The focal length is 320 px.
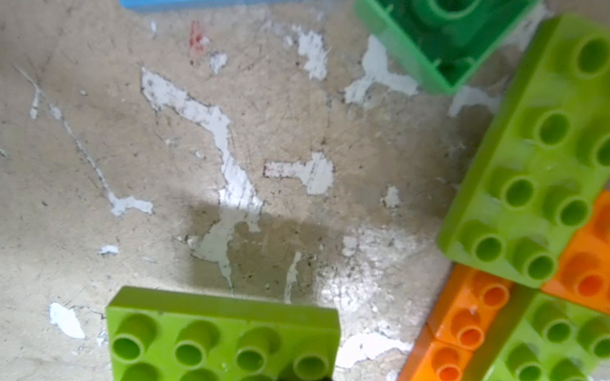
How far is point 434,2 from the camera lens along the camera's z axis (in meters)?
0.078

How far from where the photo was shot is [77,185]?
0.373 ft

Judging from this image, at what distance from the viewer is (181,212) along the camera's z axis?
115mm

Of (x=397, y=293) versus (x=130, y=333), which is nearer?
(x=130, y=333)

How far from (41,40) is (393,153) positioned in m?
0.115

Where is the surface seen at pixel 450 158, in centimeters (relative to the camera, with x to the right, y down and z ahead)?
(4.7, -0.9, 10.8)

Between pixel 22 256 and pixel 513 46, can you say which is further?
pixel 22 256

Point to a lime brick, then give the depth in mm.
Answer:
[224,351], 87 mm

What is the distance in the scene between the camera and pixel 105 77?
10.4 cm

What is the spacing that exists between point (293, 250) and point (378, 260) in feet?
0.102

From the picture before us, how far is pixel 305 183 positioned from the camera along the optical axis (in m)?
0.111

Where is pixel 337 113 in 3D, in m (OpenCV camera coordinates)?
(0.010, -0.022, 0.105)

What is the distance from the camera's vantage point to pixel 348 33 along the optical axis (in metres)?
0.099

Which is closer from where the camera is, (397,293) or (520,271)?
(520,271)

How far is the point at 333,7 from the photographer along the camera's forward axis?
0.321 ft

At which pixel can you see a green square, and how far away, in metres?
(454, 1), 0.084 metres

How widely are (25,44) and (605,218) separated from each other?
0.179m

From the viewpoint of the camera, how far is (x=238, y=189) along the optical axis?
0.112 meters

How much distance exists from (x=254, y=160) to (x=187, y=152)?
0.023 m
